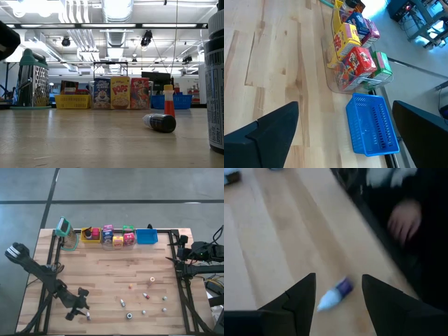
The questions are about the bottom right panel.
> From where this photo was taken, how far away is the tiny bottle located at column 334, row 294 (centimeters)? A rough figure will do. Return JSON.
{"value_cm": 17}
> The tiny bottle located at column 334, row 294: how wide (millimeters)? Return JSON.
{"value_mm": 18}
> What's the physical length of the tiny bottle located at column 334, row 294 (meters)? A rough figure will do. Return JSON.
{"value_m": 0.05}
